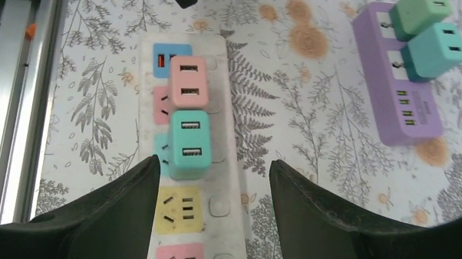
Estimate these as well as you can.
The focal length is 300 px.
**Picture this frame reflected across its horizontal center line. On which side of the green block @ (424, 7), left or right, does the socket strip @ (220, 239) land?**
left

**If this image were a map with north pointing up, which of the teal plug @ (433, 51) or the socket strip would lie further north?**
the teal plug

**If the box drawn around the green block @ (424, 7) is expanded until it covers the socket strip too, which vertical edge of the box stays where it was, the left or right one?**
right

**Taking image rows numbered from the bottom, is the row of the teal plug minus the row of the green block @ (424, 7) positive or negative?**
negative

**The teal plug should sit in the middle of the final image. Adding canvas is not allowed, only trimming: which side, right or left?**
left

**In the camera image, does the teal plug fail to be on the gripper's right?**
no

